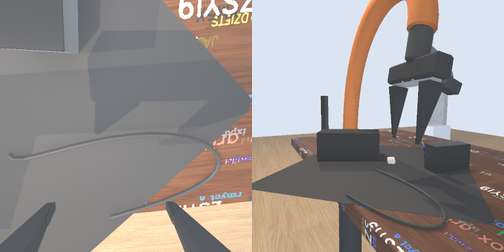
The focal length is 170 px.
<question>Give me the depth of pixel column 148, row 238.
A. 70.6 in
B. 32.1 in
C. 47.6 in
D. 21.6 in</question>
<answer>C</answer>
<question>Check whether the distance from the camera to pixel column 64, row 185 is below 4 in.
A. No
B. Yes</question>
<answer>A</answer>
<question>Under 4.5 in from the camera, pixel column 191, row 148?
A. Yes
B. No</question>
<answer>B</answer>
<question>For this image, is the camera closer to pixel column 247, row 151 or not, when compared with pixel column 103, row 84?
A. No
B. Yes</question>
<answer>A</answer>
<question>Can you tell how far pixel column 150, row 199 is from the camera?
A. 9.2 in
B. 80.1 in
C. 18.9 in
D. 38.9 in</question>
<answer>A</answer>
<question>how far away is pixel column 233, row 241 from the camera in this shot
A. 89.0 in
B. 51.4 in</question>
<answer>B</answer>
<question>dist pixel column 103, row 84 to pixel column 233, row 241?
A. 36.3 in
B. 64.2 in
C. 113.6 in</question>
<answer>B</answer>
<question>Kindly provide the distance between pixel column 64, row 185 and pixel column 191, row 148.
A. 0.7 in
B. 6.3 in
C. 1.5 in
D. 3.1 in</question>
<answer>B</answer>
